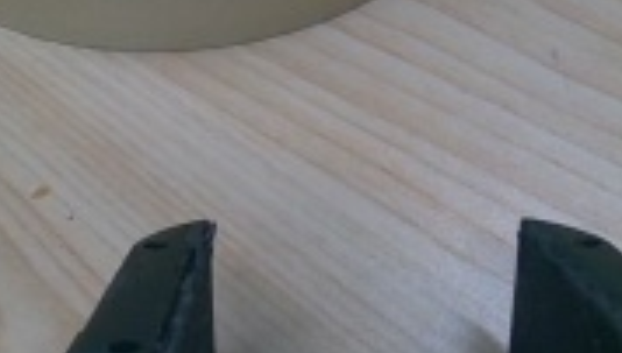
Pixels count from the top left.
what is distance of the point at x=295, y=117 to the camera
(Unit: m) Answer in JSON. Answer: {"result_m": 0.136}
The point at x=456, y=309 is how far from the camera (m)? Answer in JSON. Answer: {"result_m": 0.114}
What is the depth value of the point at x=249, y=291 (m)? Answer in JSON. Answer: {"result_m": 0.116}
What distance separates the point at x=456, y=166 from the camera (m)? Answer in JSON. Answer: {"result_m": 0.130}
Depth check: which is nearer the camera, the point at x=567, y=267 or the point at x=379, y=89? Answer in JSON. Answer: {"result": "point at x=567, y=267"}
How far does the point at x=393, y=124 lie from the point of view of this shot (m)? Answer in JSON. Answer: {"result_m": 0.135}
